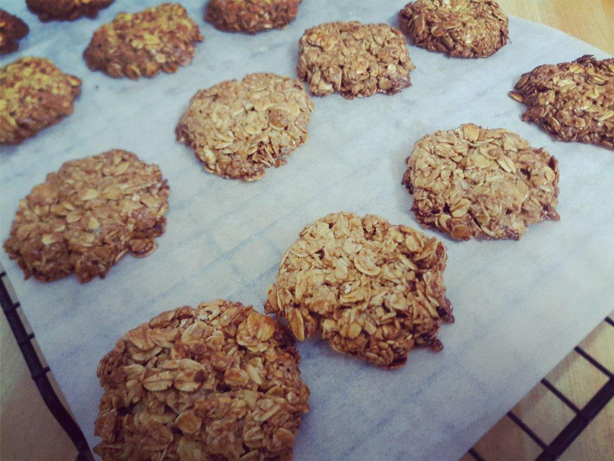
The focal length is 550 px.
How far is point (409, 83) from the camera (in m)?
0.282
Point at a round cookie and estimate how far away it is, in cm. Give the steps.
Location: (364, 287)
Opposite edges: (279, 268), (451, 307)
Size in pixels = sqrt((451 - 279)**2 + (307 - 268)**2) = 176 px
Actual size ~ 6.7 cm
Depth = focal length * actual size / size in pixels = 550 * 6.7 / 176 = 20.9 cm
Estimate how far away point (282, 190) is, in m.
0.256
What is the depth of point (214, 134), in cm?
26.0
